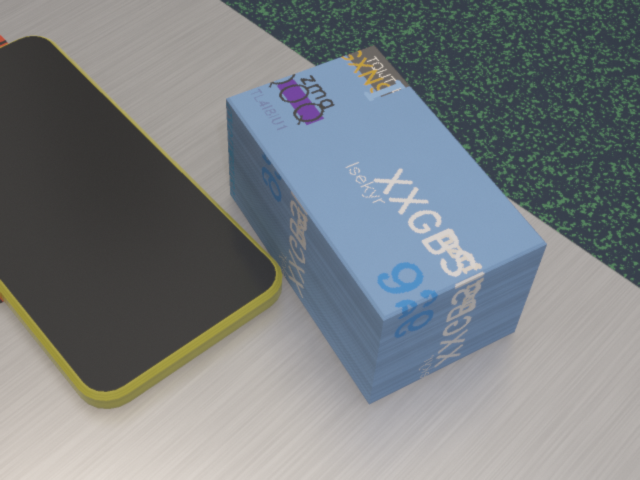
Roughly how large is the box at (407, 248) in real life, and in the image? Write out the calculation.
Physical size ≈ 10.2 cm
Edges: (293, 74), (475, 351)
Apparent size = √((475 − 293)² + (351 − 74)²) = 331 px
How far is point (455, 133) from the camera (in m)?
1.30
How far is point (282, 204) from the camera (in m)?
0.29
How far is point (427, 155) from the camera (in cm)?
29.0
